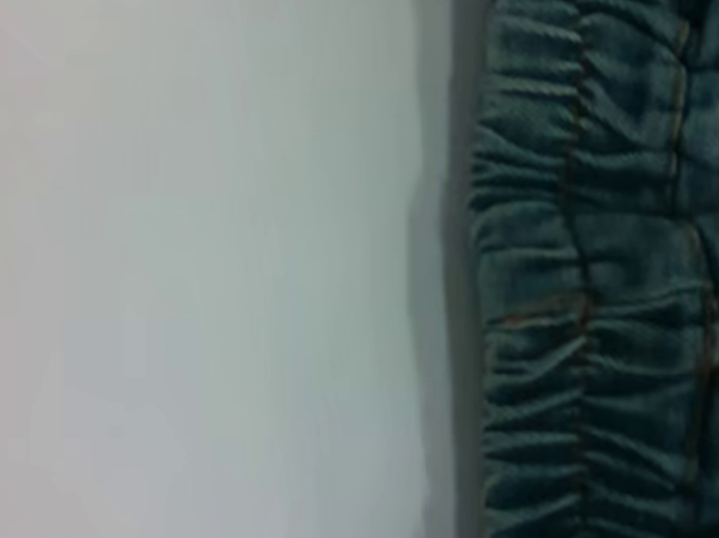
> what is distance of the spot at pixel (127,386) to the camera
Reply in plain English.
It's about 0.171 metres away.
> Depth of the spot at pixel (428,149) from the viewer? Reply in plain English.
It's about 0.207 metres away.
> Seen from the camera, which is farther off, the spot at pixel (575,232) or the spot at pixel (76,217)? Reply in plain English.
The spot at pixel (575,232).
